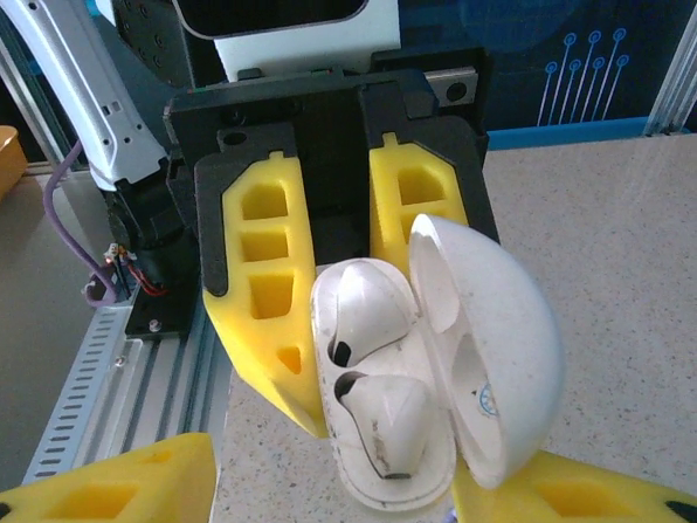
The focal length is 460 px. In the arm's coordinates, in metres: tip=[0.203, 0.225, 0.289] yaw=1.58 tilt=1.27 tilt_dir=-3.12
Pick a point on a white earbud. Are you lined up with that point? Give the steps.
White earbud: pixel (391, 408)
Spot straight below the gripper: (331, 455)
Gap right in the picture ≈ 0.011 m
Gap up in the picture ≈ -0.004 m
Picture right, in the arm's axes = (cos(yaw), sin(yaw)) = (cos(1.58), sin(1.58)) = (-0.009, 1.000)
Picture up, in the arm's axes = (-sin(yaw), cos(yaw)) = (-1.000, -0.009)
Move = gap right × picture right + gap up × picture up = 0.011 × (-0.009, 1.000) + (-0.004) × (-1.000, -0.009) = (0.004, 0.011) m
Target = tip + move = (0.203, 0.225) + (0.004, 0.011) = (0.207, 0.236) m
Length of the move = √(0.004² + 0.011²) = 0.012 m
Lined up (within 0.02 m)? 0.012 < 0.02, so yes
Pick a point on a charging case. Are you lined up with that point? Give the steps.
Charging case: pixel (482, 342)
Spot straight below the gripper: (331, 455)
Gap right in the picture ≈ 0.024 m
Gap up in the picture ≈ -0.001 m
Picture right, in the arm's axes = (cos(yaw), sin(yaw)) = (cos(1.58), sin(1.58)) = (-0.009, 1.000)
Picture up, in the arm's axes = (-sin(yaw), cos(yaw)) = (-1.000, -0.009)
Move = gap right × picture right + gap up × picture up = 0.024 × (-0.009, 1.000) + (-0.001) × (-1.000, -0.009) = (0.001, 0.024) m
Target = tip + move = (0.203, 0.225) + (0.001, 0.024) = (0.204, 0.249) m
Length of the move = √(0.001² + 0.024²) = 0.024 m
Lined up (within 0.02 m)? 0.024 ≥ 0.02, so no
